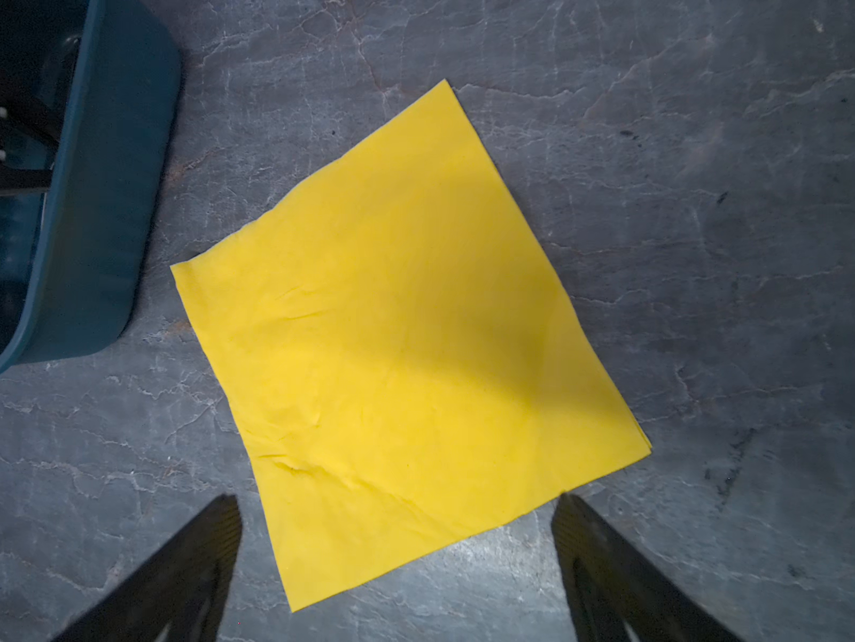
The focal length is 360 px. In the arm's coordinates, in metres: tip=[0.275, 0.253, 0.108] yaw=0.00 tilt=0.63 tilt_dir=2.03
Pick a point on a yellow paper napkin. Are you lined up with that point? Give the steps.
Yellow paper napkin: pixel (427, 404)
Where the gripper would land if it went straight down: (447, 431)
Error right in the picture: about -0.010 m
Error up in the picture: about 0.012 m
Picture right, in the arm's axes = (cos(yaw), sin(yaw)) = (cos(0.00), sin(0.00)) = (1.000, 0.000)
Picture up, in the arm's axes = (-sin(yaw), cos(yaw)) = (0.000, 1.000)
Move = error right * picture right + error up * picture up = -0.010 * (1.000, 0.000) + 0.012 * (0.000, 1.000) = (-0.010, 0.012) m
New position = tip + move = (0.275, 0.253) + (-0.010, 0.012) = (0.265, 0.265) m
Distance to move = sqrt((-0.010)^2 + 0.012^2) = 0.016 m
Lined up (within 0.02 m)? 0.016 < 0.02, so yes
